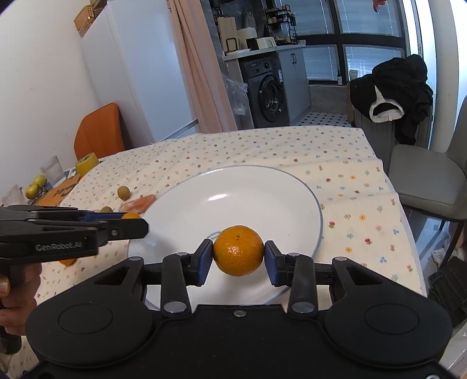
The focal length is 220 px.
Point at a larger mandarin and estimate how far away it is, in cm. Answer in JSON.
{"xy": [238, 251], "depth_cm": 12.8}
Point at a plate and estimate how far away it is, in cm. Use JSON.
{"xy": [263, 189], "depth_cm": 26.5}
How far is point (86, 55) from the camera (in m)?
0.910
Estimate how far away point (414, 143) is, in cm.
81.1
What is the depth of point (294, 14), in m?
1.919
